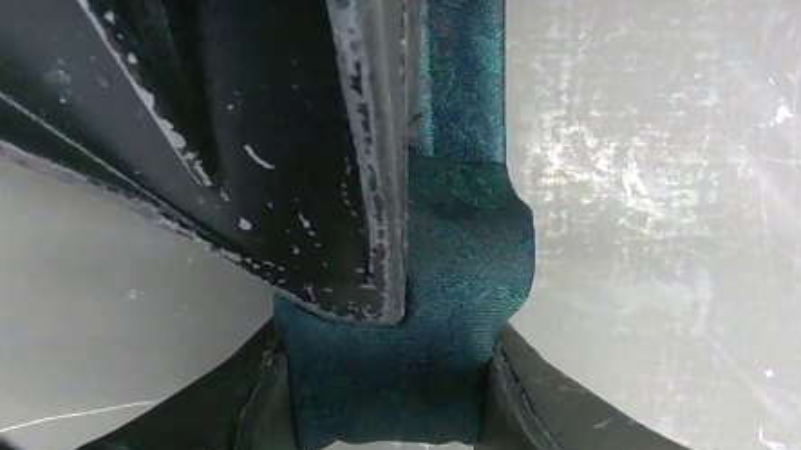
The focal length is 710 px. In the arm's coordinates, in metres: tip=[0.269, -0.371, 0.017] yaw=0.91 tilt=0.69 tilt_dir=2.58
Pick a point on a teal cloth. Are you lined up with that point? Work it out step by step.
Teal cloth: at (405, 382)
Spot straight below the gripper: (389, 321)
Offset right in the picture ≈ 0.006 m
Offset up in the picture ≈ 0.001 m
Picture right, in the arm's axes = (cos(yaw), sin(yaw)) = (cos(0.91), sin(0.91)) = (0.614, 0.790)
Picture up, in the arm's axes = (-sin(yaw), cos(yaw)) = (-0.790, 0.614)
Move = offset right × picture right + offset up × picture up = 0.006 × (0.614, 0.790) + 0.001 × (-0.790, 0.614) = (0.003, 0.005) m
Goal = tip + move = (0.269, -0.371) + (0.003, 0.005) = (0.272, -0.366) m
Length of the move = √(0.003² + 0.005²) = 0.006 m
Lined up (within 0.02 m)? 0.006 < 0.02, so yes
